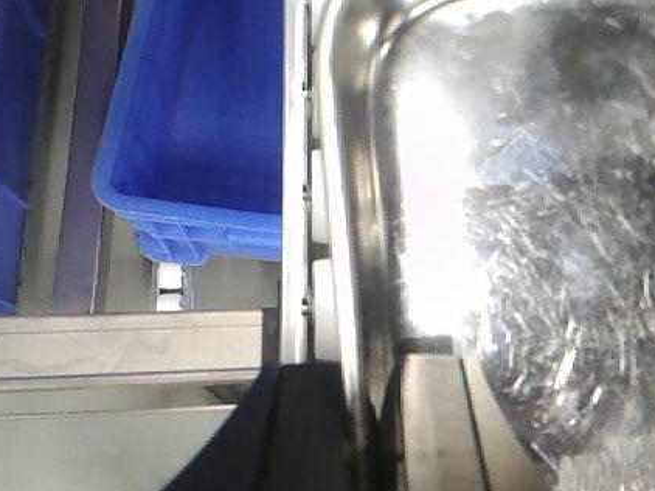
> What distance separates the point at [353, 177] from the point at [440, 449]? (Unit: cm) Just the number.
6
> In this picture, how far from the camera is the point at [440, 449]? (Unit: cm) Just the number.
10
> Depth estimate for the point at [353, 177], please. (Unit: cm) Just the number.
15
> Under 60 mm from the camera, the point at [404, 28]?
no
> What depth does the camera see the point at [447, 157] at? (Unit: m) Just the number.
0.16
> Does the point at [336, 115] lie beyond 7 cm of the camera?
yes
